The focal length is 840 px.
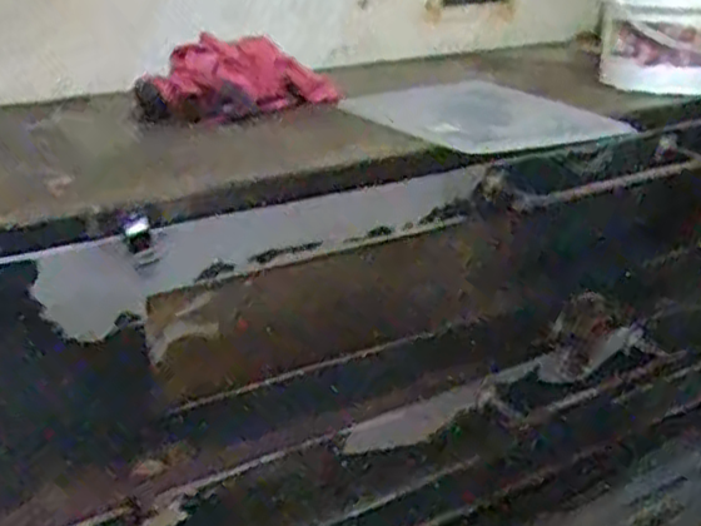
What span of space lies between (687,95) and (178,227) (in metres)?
0.893

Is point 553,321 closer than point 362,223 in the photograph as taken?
No

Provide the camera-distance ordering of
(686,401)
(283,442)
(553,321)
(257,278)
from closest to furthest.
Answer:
(257,278) < (283,442) < (553,321) < (686,401)

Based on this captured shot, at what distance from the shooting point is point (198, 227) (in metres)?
0.938

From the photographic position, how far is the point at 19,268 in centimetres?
84.3

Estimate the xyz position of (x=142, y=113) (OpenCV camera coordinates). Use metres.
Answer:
(-0.286, -0.205, 1.152)

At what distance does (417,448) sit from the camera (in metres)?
1.287

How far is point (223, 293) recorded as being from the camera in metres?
0.984

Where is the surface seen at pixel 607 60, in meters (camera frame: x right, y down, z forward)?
(0.435, -0.342, 1.431)

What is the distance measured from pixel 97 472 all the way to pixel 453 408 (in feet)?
1.792

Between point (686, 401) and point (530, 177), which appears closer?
point (530, 177)

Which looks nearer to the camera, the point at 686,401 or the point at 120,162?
the point at 120,162

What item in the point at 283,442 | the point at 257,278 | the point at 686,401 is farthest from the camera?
the point at 686,401

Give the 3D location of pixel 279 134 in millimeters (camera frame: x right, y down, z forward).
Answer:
(-109, -198, 1300)

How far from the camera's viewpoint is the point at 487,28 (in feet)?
5.637

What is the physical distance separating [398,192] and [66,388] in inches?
18.59

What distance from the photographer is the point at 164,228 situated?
906 millimetres

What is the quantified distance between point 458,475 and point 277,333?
0.470 metres

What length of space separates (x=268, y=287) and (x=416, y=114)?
0.736 metres

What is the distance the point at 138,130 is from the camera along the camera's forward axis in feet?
3.795

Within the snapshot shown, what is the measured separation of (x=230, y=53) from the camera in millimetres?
1184

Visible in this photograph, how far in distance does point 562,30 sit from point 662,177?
1.695ft

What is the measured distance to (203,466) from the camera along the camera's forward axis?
42.30 inches
